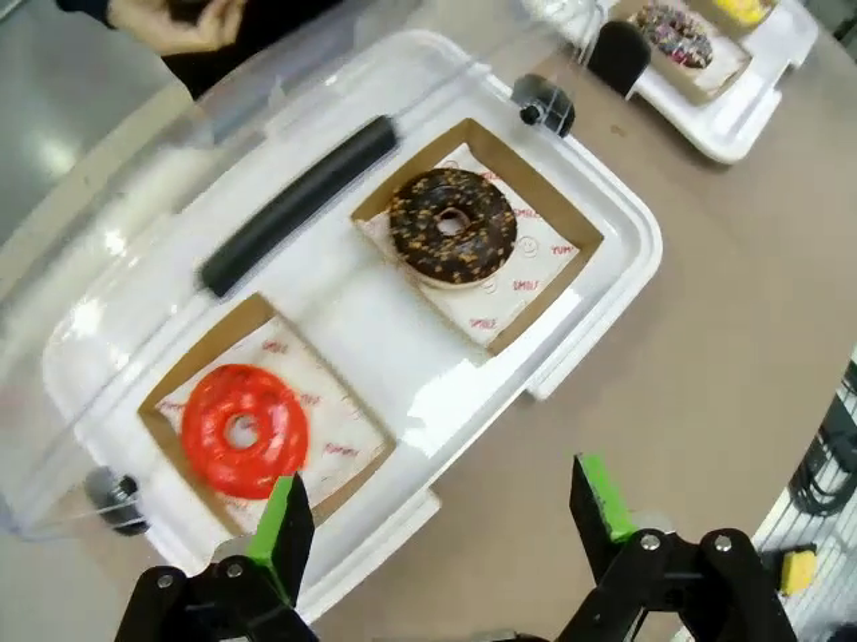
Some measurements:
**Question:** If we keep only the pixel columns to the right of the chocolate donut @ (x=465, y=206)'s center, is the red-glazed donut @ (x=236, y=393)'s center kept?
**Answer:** No.

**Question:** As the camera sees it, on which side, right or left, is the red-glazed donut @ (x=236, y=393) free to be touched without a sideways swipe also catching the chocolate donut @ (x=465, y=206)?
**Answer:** Left.

